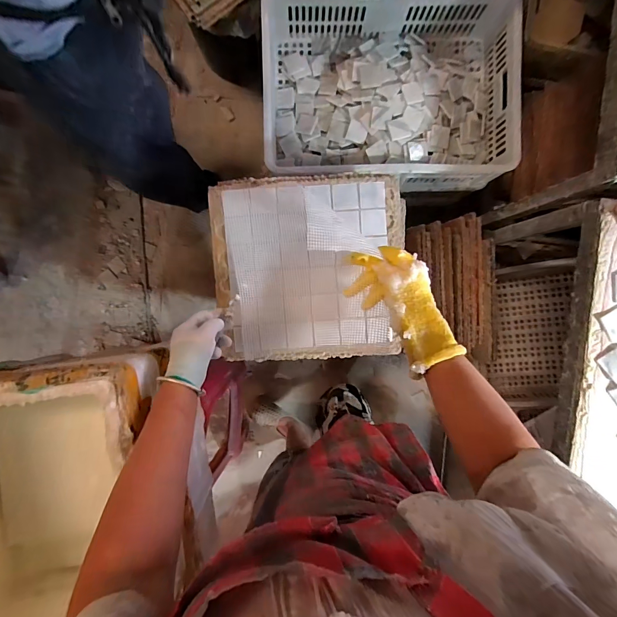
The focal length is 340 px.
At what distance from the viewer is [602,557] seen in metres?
0.227

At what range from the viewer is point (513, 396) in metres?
1.124

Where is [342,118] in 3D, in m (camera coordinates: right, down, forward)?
(0.087, -0.478, 0.865)

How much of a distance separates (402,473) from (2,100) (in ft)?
5.540

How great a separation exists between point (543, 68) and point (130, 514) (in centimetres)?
152.9

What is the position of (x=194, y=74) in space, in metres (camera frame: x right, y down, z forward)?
(-0.399, -0.822, 1.204)

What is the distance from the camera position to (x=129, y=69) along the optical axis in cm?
49.0

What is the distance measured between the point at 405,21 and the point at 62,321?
1.406 meters

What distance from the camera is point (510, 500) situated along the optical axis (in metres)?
0.310

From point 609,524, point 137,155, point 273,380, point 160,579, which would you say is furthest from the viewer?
point 273,380

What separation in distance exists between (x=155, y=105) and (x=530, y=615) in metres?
0.755

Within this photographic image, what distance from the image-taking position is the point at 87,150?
1.919ft

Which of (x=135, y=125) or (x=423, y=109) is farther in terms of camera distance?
(x=423, y=109)

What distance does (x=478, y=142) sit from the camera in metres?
0.919

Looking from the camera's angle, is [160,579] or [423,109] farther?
[423,109]

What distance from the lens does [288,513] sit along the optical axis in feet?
1.426

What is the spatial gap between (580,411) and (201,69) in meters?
1.443

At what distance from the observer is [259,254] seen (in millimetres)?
654

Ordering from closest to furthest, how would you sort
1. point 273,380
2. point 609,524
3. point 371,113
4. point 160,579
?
point 609,524 < point 160,579 < point 371,113 < point 273,380

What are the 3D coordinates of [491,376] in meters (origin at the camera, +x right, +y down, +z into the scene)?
(0.624, 0.232, 1.172)

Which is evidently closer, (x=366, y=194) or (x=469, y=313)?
(x=366, y=194)

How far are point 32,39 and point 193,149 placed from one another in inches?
36.04

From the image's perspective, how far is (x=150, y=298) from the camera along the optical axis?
122.4 cm
